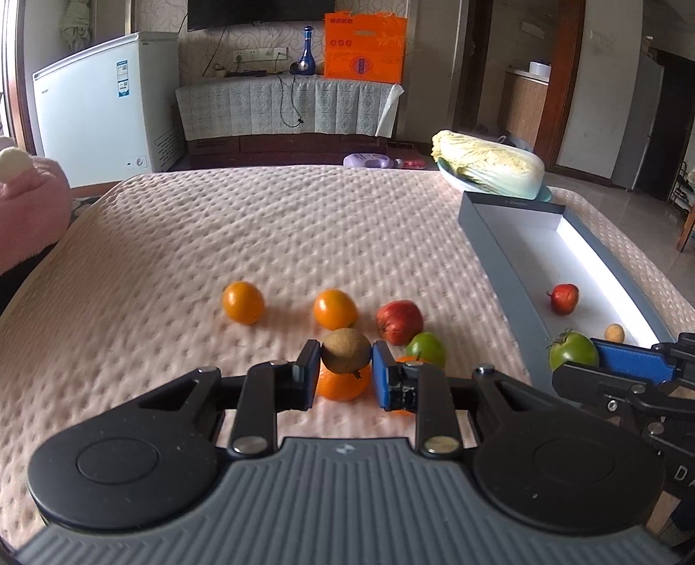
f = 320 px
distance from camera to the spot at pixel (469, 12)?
Its depth is about 149.8 cm.

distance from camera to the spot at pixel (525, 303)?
Its depth is about 23.4 cm.

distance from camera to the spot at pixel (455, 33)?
Its depth is about 160.7 cm.

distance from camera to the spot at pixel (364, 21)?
Its depth is about 125.0 cm.

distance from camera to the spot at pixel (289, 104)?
Its depth is about 153.1 cm.

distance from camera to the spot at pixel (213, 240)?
Its depth is about 34.0 cm.

